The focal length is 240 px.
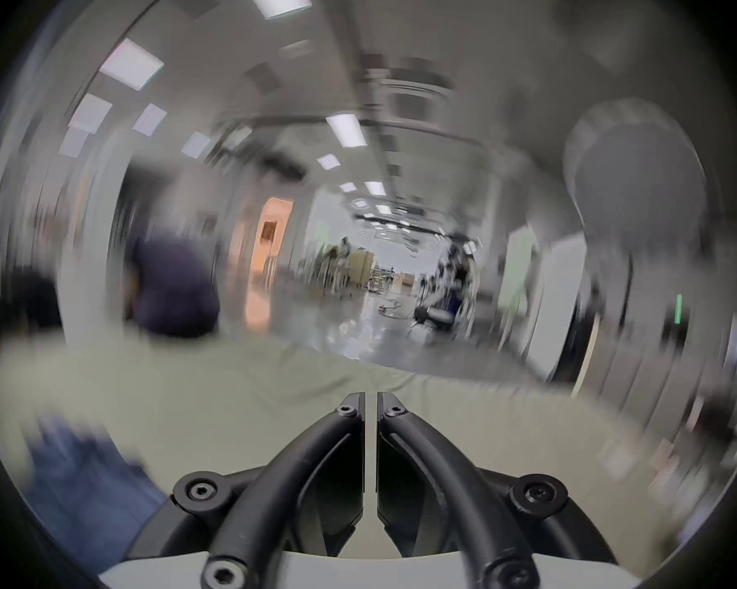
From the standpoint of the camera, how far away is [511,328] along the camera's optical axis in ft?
12.046

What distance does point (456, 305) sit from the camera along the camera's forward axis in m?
4.201

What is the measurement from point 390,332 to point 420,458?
3.357 meters

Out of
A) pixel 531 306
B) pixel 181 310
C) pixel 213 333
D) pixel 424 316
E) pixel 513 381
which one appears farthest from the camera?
pixel 424 316

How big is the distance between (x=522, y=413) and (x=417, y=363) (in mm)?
1720

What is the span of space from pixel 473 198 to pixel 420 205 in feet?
4.601

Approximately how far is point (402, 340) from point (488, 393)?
222.3 cm

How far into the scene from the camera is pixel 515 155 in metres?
3.448

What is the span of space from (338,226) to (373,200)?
1.067m

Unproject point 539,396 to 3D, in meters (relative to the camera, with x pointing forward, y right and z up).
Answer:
(0.755, 0.701, -0.425)

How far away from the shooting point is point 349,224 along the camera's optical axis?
5.637 meters

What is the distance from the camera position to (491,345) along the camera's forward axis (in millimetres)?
3494

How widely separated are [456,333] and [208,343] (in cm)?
384.5

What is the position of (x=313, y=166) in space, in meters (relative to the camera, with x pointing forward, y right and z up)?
(5.398, -1.417, 3.270)

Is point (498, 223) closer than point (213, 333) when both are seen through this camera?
No

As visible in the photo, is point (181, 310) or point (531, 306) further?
point (531, 306)

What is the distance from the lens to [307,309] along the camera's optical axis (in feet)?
12.270

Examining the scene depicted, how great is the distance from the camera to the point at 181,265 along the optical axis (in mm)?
744

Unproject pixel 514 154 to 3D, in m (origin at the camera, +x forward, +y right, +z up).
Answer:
(3.441, 2.775, 2.656)

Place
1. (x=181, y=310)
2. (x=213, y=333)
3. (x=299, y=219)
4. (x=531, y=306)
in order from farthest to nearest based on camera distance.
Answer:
(x=299, y=219)
(x=531, y=306)
(x=213, y=333)
(x=181, y=310)

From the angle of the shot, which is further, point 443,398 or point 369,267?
point 369,267

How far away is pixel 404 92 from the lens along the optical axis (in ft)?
7.753

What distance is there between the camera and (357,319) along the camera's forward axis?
3769 millimetres
